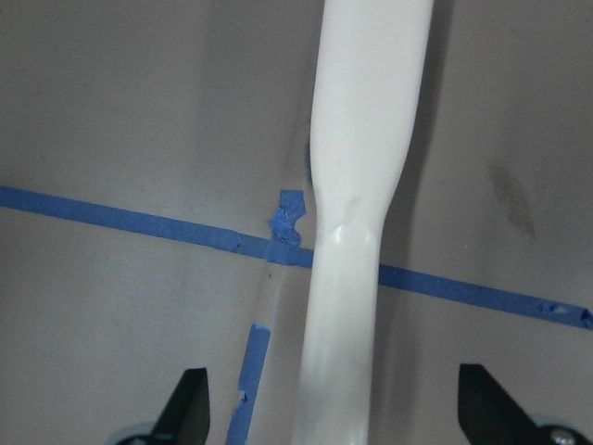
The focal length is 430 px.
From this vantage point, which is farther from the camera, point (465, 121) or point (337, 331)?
point (465, 121)

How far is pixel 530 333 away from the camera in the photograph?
21.2cm

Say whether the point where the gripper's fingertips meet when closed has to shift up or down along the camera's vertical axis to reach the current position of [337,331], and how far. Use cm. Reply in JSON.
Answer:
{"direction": "up", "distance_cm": 2.0}

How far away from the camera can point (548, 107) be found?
0.206 m

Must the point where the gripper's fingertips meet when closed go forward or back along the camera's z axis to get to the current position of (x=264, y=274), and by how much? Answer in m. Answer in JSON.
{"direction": "forward", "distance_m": 0.050}

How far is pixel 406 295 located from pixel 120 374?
146 millimetres

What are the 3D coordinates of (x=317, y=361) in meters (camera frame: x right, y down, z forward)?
(0.007, 0.048, 0.148)

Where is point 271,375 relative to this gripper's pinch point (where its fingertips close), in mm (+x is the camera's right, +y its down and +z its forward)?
(-25, 18, 53)

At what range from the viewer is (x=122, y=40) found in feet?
0.669

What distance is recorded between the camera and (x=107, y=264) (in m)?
0.210

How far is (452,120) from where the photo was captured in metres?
0.206

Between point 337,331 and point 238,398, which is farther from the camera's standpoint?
point 238,398

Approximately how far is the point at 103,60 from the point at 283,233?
0.389 ft

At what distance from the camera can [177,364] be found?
21.2 centimetres

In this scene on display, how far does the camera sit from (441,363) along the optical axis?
0.213m

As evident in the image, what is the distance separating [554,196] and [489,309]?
63 mm

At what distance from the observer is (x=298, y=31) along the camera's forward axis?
0.203 meters

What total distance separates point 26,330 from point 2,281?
0.027 meters

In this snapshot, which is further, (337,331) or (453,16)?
(453,16)

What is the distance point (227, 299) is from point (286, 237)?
42mm

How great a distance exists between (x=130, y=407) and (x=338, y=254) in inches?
5.58

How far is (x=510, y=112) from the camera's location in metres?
0.206

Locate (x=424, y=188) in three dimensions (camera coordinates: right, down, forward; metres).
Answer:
(0.061, -0.016, 0.208)

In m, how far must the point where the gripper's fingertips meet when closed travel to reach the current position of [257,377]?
0.065

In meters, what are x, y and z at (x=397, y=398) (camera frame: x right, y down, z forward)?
(0.049, 0.087, 0.214)
